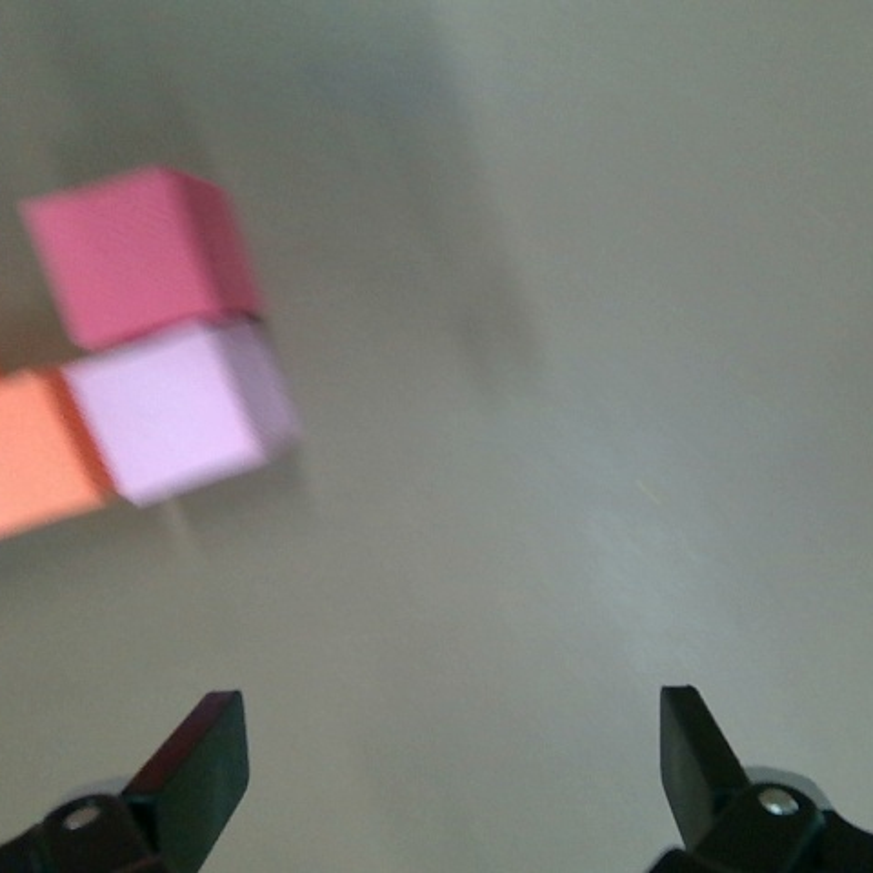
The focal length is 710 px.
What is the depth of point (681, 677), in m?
0.387
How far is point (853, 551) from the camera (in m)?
0.373
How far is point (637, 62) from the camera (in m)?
0.324
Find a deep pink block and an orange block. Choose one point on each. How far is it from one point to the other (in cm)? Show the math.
Deep pink block: pixel (142, 253), depth ≈ 28.5 cm
Orange block: pixel (10, 450), depth ≈ 29.5 cm
Difference across the image ≈ 10.1 cm
Depth difference = 29.5 - 28.5 = 1.0 cm
Total distance = √(difference across the image² + depth difference²) = √(10.1² + 1.0²) = 10.1 cm
